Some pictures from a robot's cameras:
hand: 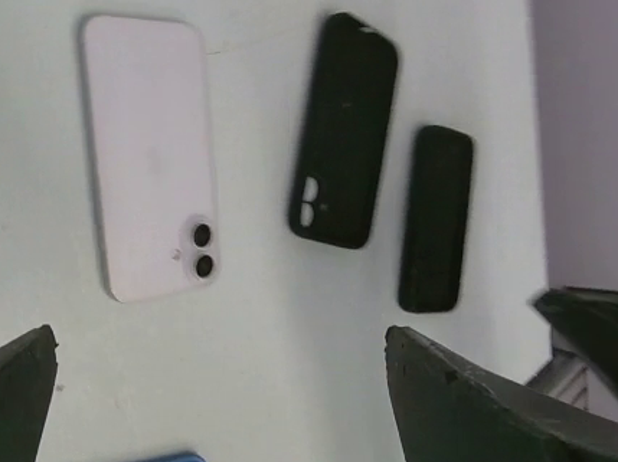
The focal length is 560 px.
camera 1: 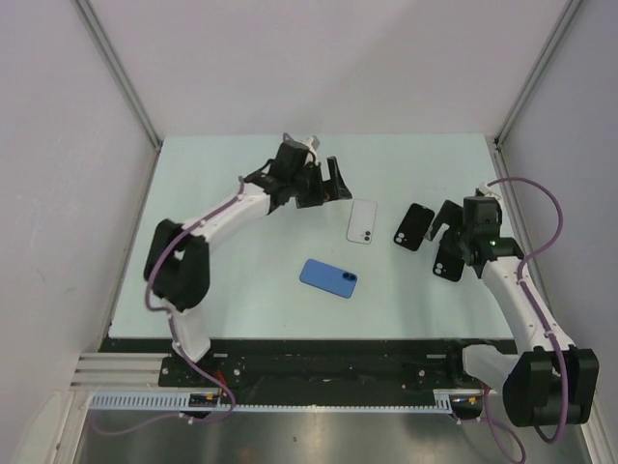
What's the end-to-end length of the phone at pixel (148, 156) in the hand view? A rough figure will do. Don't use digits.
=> fifteen centimetres
